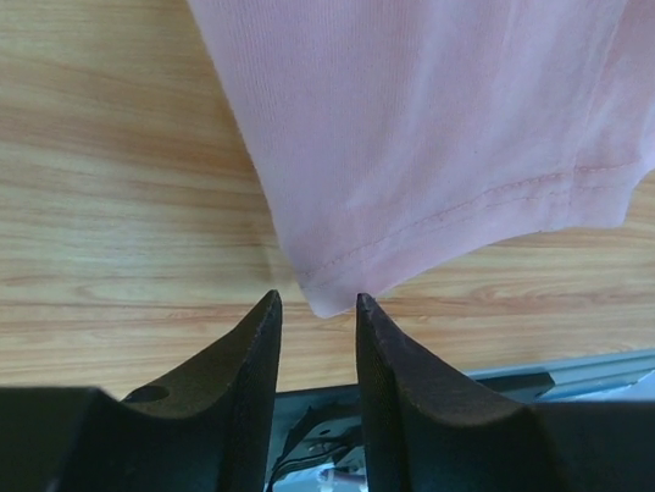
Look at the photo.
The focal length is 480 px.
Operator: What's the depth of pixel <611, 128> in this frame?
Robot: It's about 13.0 centimetres away.
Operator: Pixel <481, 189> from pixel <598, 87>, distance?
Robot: Around 3.8 centimetres, point to point.
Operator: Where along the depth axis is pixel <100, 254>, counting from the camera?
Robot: Estimated at 11.7 centimetres.
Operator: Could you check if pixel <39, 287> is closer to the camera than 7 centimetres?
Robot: nope
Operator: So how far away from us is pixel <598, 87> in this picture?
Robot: That's 11.9 centimetres.
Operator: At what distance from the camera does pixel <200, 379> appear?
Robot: The camera is 8.3 centimetres from pixel <200, 379>.
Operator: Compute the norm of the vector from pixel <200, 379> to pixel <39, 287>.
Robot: About 6.4 centimetres apart.
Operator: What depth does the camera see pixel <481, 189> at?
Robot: It's 13.7 centimetres away.
